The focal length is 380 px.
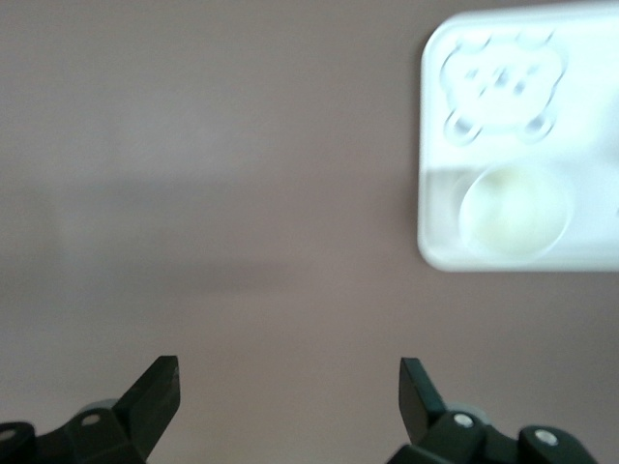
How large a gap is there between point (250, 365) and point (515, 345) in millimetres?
282

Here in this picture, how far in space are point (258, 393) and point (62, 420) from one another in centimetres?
26.7

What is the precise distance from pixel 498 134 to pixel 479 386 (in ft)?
0.844

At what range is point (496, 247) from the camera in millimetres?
358

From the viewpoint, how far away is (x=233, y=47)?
35.1 cm

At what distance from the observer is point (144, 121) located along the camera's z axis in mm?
377

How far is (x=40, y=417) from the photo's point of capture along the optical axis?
478 mm

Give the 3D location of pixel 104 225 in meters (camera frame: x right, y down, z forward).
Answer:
(-0.227, -0.012, 0.408)

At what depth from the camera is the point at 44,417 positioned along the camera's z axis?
47.7cm

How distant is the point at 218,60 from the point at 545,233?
1.150 feet

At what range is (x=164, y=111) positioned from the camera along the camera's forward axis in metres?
0.373

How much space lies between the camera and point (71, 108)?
38.4 centimetres

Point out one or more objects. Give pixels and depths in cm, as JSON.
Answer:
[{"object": "tray", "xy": [437, 193], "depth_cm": 35.4}]

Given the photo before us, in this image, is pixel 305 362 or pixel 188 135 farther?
pixel 305 362

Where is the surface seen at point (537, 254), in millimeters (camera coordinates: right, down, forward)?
(213, 18, 353)

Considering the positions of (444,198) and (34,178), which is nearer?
(444,198)

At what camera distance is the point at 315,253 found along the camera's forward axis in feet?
1.263
